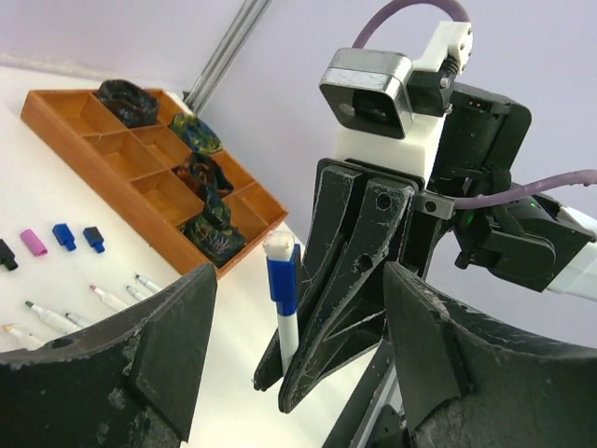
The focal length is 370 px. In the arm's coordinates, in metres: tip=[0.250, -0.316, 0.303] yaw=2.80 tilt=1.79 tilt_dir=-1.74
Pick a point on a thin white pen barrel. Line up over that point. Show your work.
Thin white pen barrel: at (286, 322)
Where the gripper would land: (293, 275)
Offset right in the picture ≈ 0.014 m
Offset up in the picture ≈ -0.003 m
Picture right, in the arm's axes = (cos(yaw), sin(yaw)) = (cos(2.80), sin(2.80)) = (-0.942, 0.335)
Picture up, in the arm's axes = (-sin(yaw), cos(yaw)) = (-0.335, -0.942)
Move = offset right × picture right + offset up × picture up = 0.014 × (-0.942, 0.335) + (-0.003) × (-0.335, -0.942) = (-0.012, 0.008) m
Goal = tip + move = (0.250, -0.316) + (-0.012, 0.008) = (0.238, -0.308) m
Length of the move = √((-0.012)² + 0.008²) = 0.014 m
Lined up to begin with (within 0.02 m)? 0.014 < 0.02, so yes
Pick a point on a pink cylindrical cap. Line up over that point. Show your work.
Pink cylindrical cap: at (30, 238)
Where the gripper would land: (293, 275)
Offset right in the picture ≈ -0.149 m
Offset up in the picture ≈ 0.196 m
Picture right, in the arm's axes = (cos(yaw), sin(yaw)) = (cos(2.80), sin(2.80)) = (-0.942, 0.335)
Picture up, in the arm's axes = (-sin(yaw), cos(yaw)) = (-0.335, -0.942)
Move = offset right × picture right + offset up × picture up = -0.149 × (-0.942, 0.335) + 0.196 × (-0.335, -0.942) = (0.075, -0.235) m
Goal = tip + move = (0.250, -0.316) + (0.075, -0.235) = (0.325, -0.551) m
Length of the move = √(0.075² + (-0.235)²) = 0.247 m
Lined up to begin with (within 0.02 m)? 0.247 ≥ 0.02, so no
